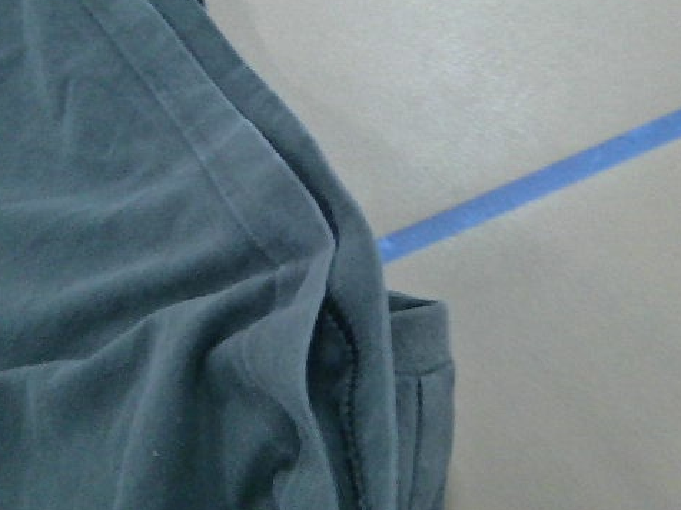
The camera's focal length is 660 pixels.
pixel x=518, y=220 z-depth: 23.5 centimetres
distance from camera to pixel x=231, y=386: 20.7 centimetres
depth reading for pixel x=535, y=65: 25.9 centimetres
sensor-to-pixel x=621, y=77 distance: 25.0 centimetres
